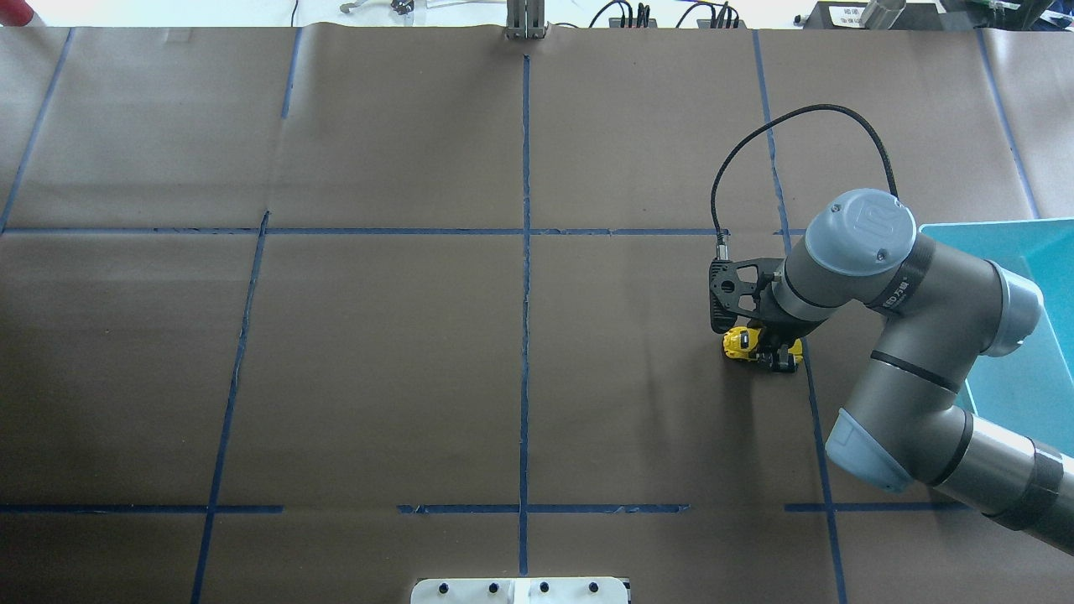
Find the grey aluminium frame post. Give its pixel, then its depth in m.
(525, 19), 0.991 m
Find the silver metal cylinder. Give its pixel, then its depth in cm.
(877, 14), 107.6 cm
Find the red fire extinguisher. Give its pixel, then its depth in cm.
(13, 13), 114.2 cm
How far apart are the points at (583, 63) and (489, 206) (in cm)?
32.7
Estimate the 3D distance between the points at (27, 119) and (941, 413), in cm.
132.2
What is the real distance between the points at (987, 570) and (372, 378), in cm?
83.4
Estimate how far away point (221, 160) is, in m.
0.94
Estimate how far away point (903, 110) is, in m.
0.98
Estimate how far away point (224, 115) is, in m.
0.97
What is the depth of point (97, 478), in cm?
76.3
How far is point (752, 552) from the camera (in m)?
0.74
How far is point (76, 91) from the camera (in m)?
0.98
